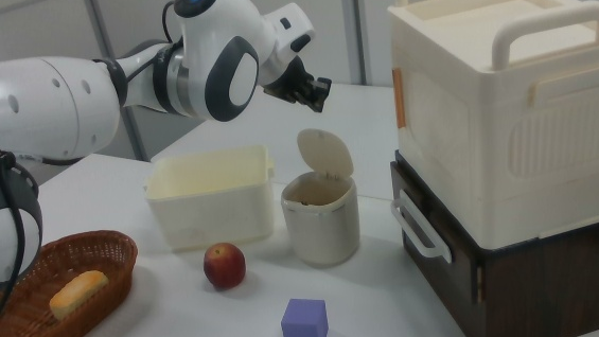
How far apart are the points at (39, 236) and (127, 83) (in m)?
0.32
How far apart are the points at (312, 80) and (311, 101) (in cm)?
6.0
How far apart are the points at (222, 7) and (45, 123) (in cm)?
29.9
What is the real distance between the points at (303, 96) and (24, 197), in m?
0.57
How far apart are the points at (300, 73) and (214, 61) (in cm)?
20.1
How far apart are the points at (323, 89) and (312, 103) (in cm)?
6.4
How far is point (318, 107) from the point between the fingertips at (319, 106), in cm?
1.6
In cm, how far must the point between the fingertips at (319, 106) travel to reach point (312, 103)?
4.7
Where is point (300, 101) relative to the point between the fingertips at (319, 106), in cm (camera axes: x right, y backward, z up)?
-3.1, 4.3, 0.1
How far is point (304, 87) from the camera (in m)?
1.03
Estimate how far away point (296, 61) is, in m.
0.99
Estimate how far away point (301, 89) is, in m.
1.04
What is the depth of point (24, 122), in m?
0.60
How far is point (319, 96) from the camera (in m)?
1.06
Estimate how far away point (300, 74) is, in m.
1.00
